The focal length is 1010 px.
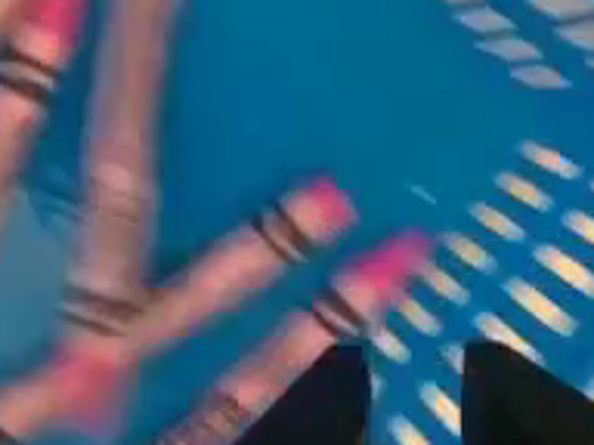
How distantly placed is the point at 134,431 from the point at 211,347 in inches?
0.80

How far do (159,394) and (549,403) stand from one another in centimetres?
10.6

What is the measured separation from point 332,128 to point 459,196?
27mm

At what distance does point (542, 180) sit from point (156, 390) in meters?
0.078

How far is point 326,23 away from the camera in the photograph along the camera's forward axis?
0.175 m

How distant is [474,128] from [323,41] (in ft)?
0.106

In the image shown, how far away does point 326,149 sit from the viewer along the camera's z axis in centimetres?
18.0

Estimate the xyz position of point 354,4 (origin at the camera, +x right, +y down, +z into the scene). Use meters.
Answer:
(0.010, -0.038, 0.174)

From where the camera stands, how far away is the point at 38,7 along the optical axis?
0.161 metres

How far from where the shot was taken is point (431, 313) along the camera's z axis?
17.5 cm

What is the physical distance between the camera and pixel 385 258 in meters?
0.182

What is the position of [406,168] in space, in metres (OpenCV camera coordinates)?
(0.020, -0.010, 0.183)

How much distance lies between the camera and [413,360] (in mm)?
171

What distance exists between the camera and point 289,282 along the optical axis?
0.181m

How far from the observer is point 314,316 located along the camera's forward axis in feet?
0.596

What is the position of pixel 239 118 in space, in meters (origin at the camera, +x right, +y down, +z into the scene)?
(-0.010, -0.018, 0.176)

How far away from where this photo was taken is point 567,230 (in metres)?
0.160

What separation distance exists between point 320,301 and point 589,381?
0.057 m
